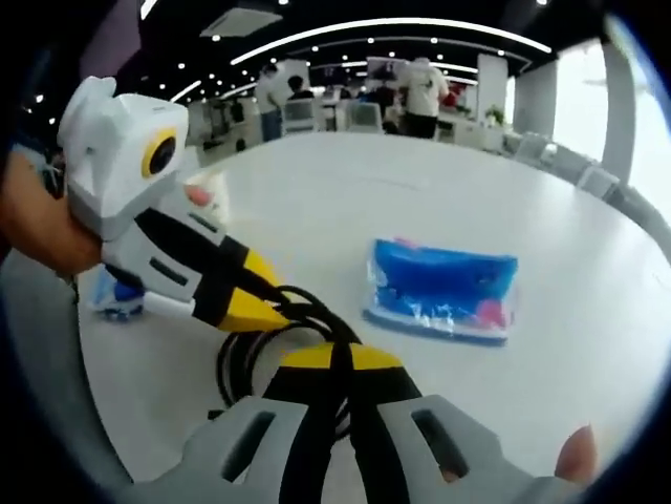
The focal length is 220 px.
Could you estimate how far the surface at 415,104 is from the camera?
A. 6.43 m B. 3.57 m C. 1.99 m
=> C
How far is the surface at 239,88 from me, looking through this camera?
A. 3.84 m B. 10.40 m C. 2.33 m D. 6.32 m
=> A
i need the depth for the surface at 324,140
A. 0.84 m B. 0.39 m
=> A
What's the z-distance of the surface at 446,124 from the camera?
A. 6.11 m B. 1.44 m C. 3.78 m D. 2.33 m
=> D
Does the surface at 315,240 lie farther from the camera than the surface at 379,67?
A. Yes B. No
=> B
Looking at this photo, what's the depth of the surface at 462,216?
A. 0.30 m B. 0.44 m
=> A
